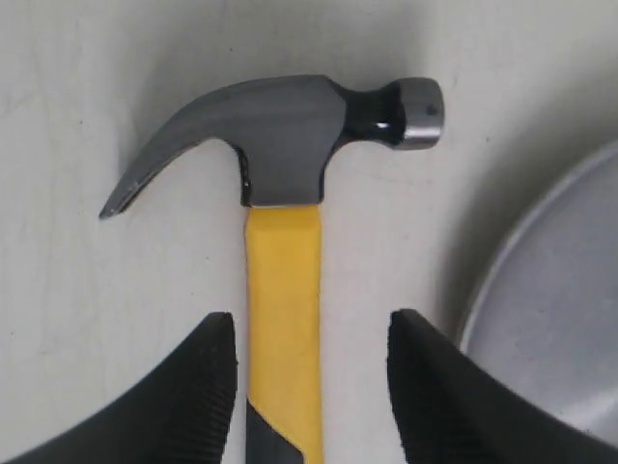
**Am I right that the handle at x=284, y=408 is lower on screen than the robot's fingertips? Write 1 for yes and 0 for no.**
1

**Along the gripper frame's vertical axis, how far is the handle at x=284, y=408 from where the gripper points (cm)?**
4.1 centimetres down

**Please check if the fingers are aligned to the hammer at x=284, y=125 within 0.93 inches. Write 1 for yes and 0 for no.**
0

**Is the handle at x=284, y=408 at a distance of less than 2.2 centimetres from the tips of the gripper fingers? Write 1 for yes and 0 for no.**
0

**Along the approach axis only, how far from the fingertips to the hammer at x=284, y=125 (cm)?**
roughly 3.8 centimetres

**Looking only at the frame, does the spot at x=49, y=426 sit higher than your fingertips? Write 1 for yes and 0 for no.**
0

